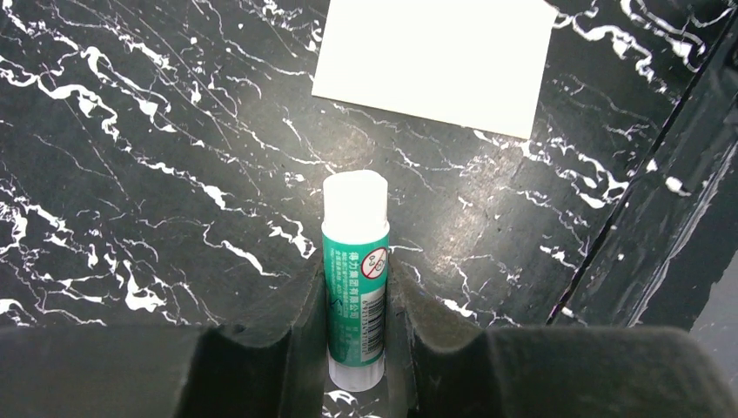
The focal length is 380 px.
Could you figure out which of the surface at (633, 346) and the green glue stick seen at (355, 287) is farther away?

the green glue stick seen at (355, 287)

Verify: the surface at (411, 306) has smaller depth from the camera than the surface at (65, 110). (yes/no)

yes

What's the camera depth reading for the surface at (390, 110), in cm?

36.9 cm

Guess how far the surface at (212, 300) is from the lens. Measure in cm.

36.8 cm

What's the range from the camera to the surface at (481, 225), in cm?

37.1 cm

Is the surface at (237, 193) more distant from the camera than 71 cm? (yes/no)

no

